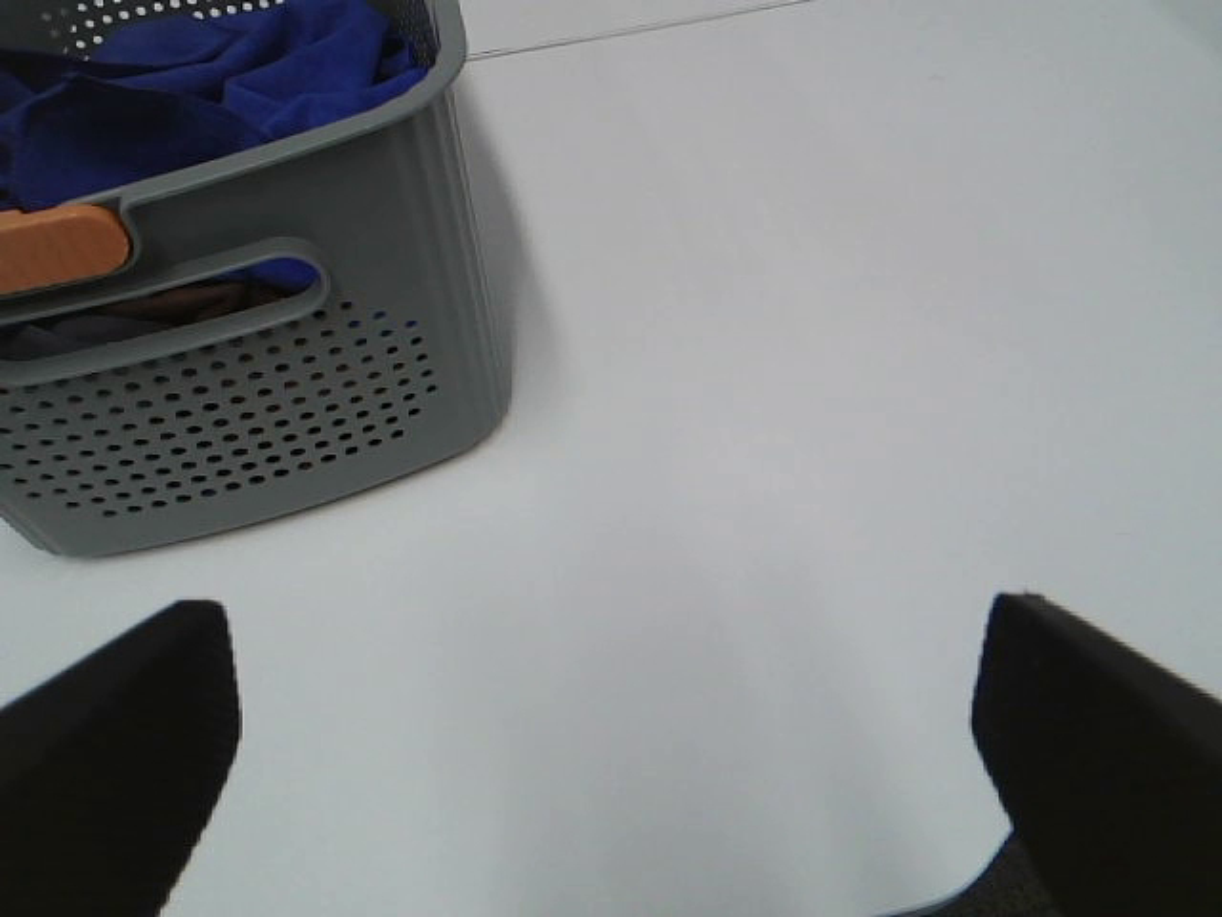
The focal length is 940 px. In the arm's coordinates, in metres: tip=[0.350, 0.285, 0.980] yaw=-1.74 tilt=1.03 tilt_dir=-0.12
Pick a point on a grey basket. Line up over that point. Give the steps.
Grey basket: at (251, 409)
Where the gripper would land: below the image
Offset right in the image ≈ -0.153 m
Offset up in the image ≈ 0.186 m
Image right, in the arm's axes = (cos(yaw), sin(yaw)) = (cos(-1.74), sin(-1.74)) = (-0.168, -0.986)
Image up, in the arm's axes = (-sin(yaw), cos(yaw)) = (0.986, -0.168)
Move = offset right × image right + offset up × image up = -0.153 × (-0.168, -0.986) + 0.186 × (0.986, -0.168) = (0.209, 0.120) m
Goal = tip + move = (0.350, 0.285) + (0.209, 0.120) = (0.559, 0.405) m
Distance to move = √(0.209² + 0.120²) = 0.241 m
Already lined up (within 0.02 m)? 0.241 ≥ 0.02, so no
